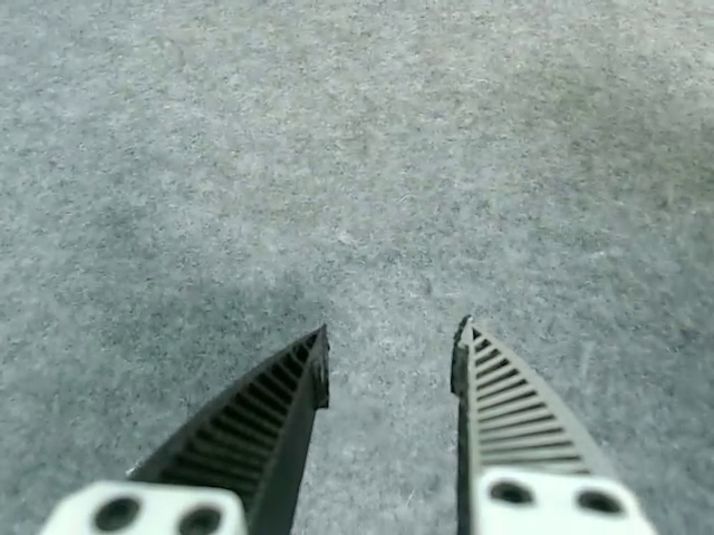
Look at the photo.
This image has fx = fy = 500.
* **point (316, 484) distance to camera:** 7 inches
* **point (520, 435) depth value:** 4 inches
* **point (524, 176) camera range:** 9 inches
